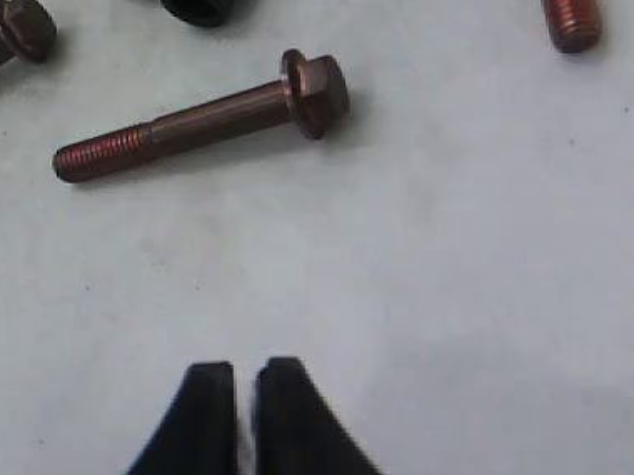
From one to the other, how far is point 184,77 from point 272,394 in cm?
11.2

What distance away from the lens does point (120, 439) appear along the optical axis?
0.168m

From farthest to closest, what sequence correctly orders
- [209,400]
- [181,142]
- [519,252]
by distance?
[181,142]
[519,252]
[209,400]

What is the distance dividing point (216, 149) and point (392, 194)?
0.045m

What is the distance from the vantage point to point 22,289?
0.191 meters

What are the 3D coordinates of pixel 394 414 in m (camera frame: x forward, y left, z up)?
(0.154, -0.014, -0.032)

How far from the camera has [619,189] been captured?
0.159m

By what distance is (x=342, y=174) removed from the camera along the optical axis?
0.583 feet

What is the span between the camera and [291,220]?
177mm

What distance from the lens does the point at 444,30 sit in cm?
18.5

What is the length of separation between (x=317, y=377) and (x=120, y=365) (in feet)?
0.146

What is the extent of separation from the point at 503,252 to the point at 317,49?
68mm

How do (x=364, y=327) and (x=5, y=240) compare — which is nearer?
(x=364, y=327)

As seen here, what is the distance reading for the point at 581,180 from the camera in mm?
162

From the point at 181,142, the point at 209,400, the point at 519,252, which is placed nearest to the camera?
the point at 209,400

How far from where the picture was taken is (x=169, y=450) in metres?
0.097

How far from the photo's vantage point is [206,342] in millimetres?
171

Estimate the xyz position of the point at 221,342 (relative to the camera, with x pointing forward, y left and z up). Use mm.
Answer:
(170, 20, -22)

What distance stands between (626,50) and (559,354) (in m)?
0.064

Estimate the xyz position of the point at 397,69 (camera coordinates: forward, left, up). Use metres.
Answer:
(0.184, -0.018, 0.038)

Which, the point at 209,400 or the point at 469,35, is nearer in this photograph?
the point at 209,400

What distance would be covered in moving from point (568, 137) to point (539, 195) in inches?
0.53

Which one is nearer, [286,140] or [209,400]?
[209,400]
